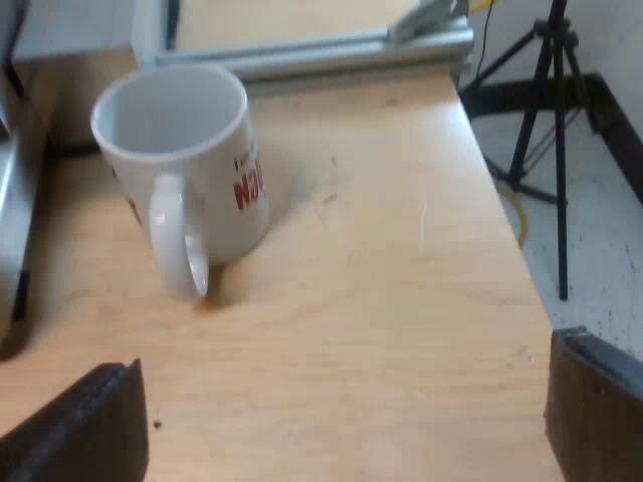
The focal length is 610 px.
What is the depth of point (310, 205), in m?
0.399
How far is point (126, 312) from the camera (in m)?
0.353
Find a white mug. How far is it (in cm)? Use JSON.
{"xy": [186, 171], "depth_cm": 30.3}
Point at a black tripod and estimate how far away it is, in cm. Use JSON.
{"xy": [561, 131], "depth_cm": 110.4}
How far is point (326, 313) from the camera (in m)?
0.345
